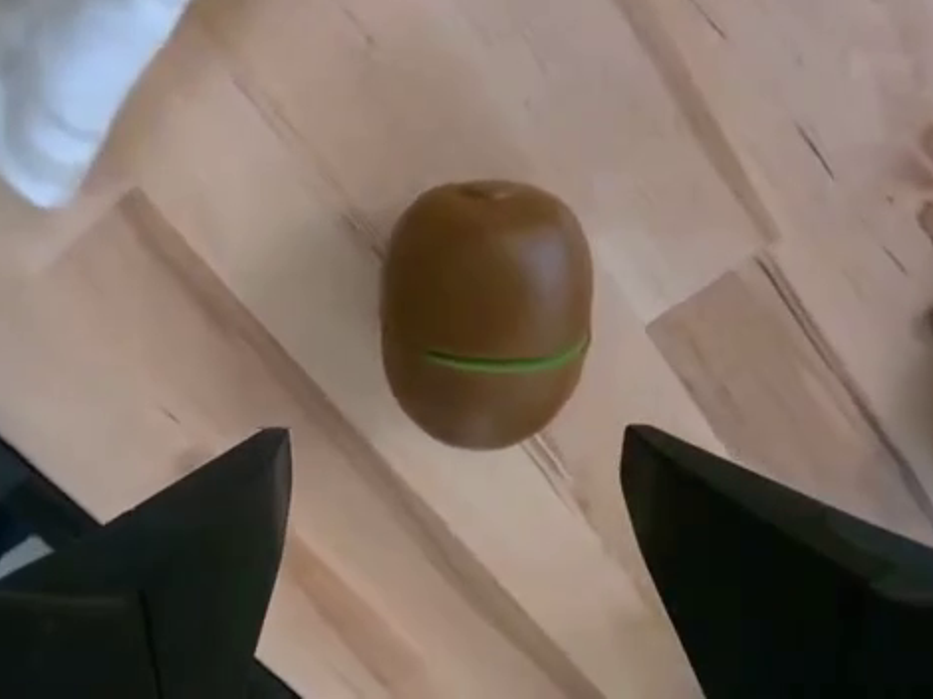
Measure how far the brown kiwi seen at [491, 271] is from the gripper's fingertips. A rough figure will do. approx. 4 cm
